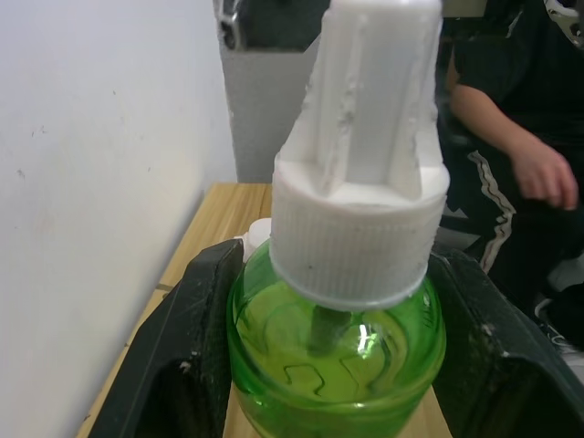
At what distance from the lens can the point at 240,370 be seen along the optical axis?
68 millimetres

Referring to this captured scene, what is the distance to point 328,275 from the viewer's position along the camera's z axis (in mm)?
57

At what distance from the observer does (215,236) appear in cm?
46.3

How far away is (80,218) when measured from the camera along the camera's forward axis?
28.8cm

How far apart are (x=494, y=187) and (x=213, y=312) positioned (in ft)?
3.076

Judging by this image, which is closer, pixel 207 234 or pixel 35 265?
pixel 35 265

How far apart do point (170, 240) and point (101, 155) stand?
0.495 ft

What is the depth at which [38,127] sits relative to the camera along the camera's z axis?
24.9 centimetres

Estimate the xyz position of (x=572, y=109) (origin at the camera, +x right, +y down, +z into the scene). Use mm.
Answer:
(660, -253, 827)

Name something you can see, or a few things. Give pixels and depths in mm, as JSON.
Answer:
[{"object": "white cap", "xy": [359, 204], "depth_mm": 53}]

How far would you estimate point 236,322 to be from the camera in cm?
6.8

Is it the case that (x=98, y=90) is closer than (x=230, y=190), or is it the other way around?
(x=98, y=90)

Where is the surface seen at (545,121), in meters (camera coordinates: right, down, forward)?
(0.609, -0.230, 0.848)

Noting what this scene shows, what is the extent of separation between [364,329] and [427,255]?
0.056ft

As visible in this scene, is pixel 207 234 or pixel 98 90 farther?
pixel 207 234

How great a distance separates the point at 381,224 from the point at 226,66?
710 mm

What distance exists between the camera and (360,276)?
0.057 metres

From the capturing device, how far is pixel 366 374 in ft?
0.206
